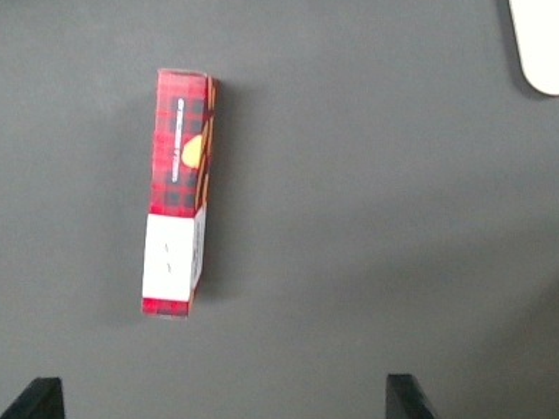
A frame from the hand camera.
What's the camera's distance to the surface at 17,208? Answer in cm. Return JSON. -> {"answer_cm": 56.2}
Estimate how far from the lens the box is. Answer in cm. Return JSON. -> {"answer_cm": 46.7}
